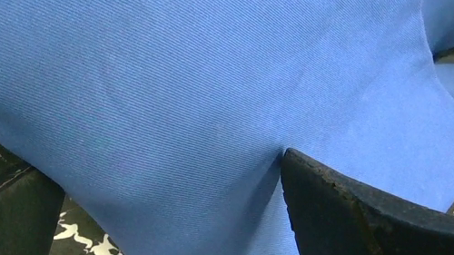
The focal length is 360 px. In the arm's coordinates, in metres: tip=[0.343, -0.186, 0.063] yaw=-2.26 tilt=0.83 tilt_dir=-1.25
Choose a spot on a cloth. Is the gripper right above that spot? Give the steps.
Cloth: at (149, 41)
Spot straight below the gripper: (173, 156)
Gap right in the image ≈ -0.020 m
Gap up in the image ≈ 0.047 m
Image right, in the arm's axes = (cos(yaw), sin(yaw)) = (cos(-2.26), sin(-2.26)) = (-0.636, -0.772)
Image up, in the arm's axes = (-sin(yaw), cos(yaw)) = (0.772, -0.636)
Move = gap right · image right + gap up · image up = -0.020 · (-0.636, -0.772) + 0.047 · (0.772, -0.636) = (0.049, -0.014) m
New position = tip + move = (0.343, -0.186) + (0.049, -0.014) = (0.392, -0.200) m
Distance to move = √(0.049² + (-0.014)²) = 0.051 m
Lined up (within 0.02 m)? 0.051 ≥ 0.02, so no
